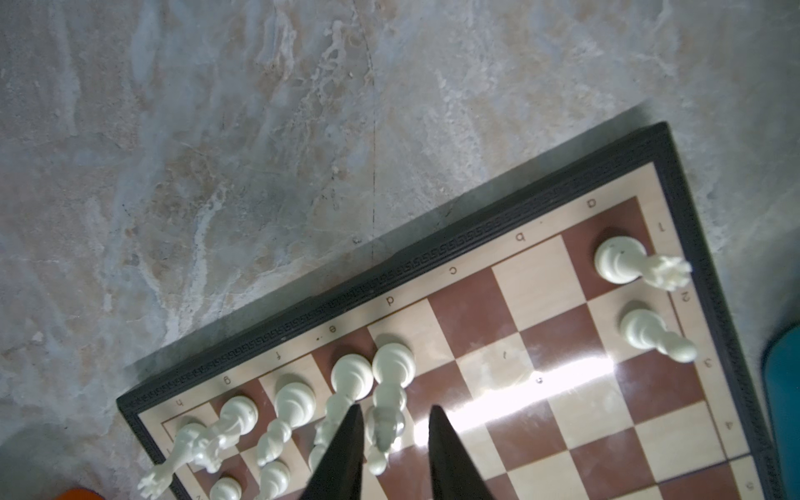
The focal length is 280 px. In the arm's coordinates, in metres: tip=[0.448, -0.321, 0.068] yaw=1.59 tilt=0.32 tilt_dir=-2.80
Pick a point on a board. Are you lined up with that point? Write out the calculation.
Board: pixel (532, 277)
Spot straight below the gripper: (392, 420)
Offset right in the picture ~ 0.057 m
Offset up in the picture ~ 0.038 m
Picture right, in the arm's axes = (cos(yaw), sin(yaw)) = (cos(1.59), sin(1.59)) = (-0.019, 1.000)
Picture up, in the arm's axes = (-sin(yaw), cos(yaw)) = (-1.000, -0.019)
Move = offset right * picture right + offset up * picture up = 0.057 * (-0.019, 1.000) + 0.038 * (-1.000, -0.019) = (-0.039, 0.056) m
Target = tip + move = (0.448, -0.321) + (-0.039, 0.056) = (0.409, -0.265) m
Distance to move = sqrt((-0.039)**2 + 0.056**2) = 0.068 m
Lined up (within 0.02 m)? 0.068 >= 0.02, so no
